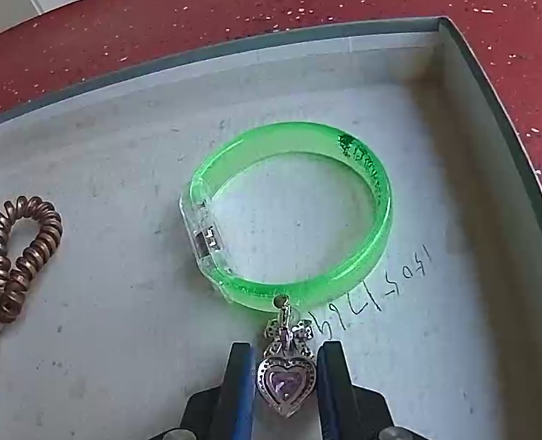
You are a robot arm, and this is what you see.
[request] From where this photo was taken, how far away is the spot at 262,248?
[reply] 15.5 centimetres
[request] The spot at 281,115 — depth?
[reply] 18.9 centimetres
[request] Can you estimate how far the spot at 372,29 is from the spot at 101,46?
[reply] 20.6 centimetres
